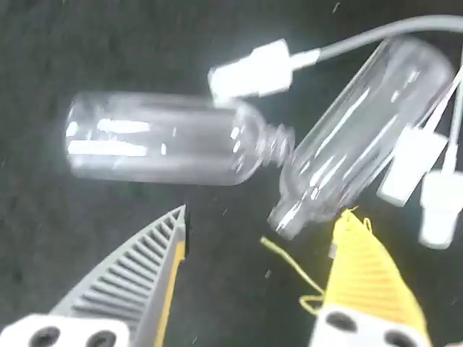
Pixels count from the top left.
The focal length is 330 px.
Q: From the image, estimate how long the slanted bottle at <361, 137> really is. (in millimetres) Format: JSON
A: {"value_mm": 141}
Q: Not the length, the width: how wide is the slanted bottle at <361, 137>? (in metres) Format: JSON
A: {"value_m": 0.049}
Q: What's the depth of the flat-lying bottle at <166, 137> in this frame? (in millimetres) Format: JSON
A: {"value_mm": 171}
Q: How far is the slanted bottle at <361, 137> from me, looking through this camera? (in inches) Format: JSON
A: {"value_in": 7.4}
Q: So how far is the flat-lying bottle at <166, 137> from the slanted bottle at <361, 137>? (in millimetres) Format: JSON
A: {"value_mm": 110}
